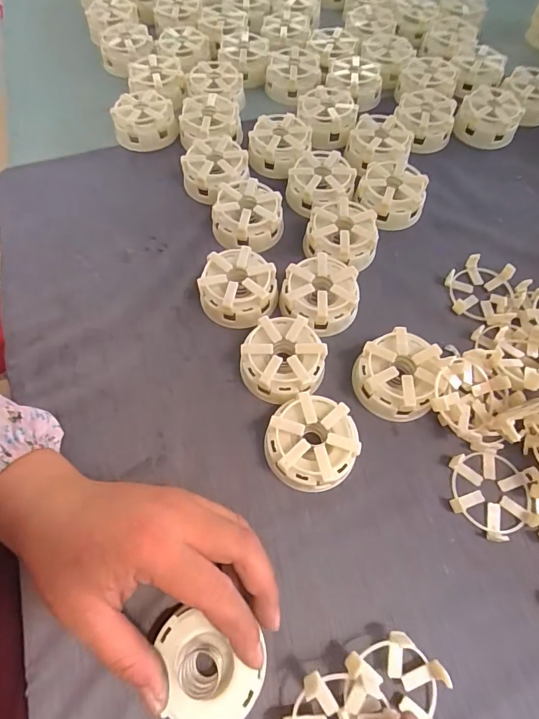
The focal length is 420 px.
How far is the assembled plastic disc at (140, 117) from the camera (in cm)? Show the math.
Endpoints: (112, 120), (177, 120)
Real size ~ 7.1 cm
Size in the image = 177 - 112 = 65 px
Distance = focal length * real size / size in the image = 420 * 7.1 / 65 = 45.9 cm
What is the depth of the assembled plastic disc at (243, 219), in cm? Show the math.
Endpoints: (255, 178), (256, 252)
Real size ~ 6.9 cm
Size in the image = sqrt((256 - 255)**2 + (252 - 178)**2) = 74 px
Distance = focal length * real size / size in the image = 420 * 6.9 / 74 = 39.2 cm
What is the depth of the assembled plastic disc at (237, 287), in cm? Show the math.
Endpoints: (242, 246), (242, 329)
Real size ~ 7.1 cm
Size in the image = 329 - 246 = 83 px
Distance = focal length * real size / size in the image = 420 * 7.1 / 83 = 35.9 cm
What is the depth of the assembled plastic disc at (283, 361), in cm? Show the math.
Endpoints: (281, 316), (281, 404)
Real size ~ 6.9 cm
Size in the image = 404 - 316 = 88 px
Distance = focal length * real size / size in the image = 420 * 6.9 / 88 = 32.9 cm
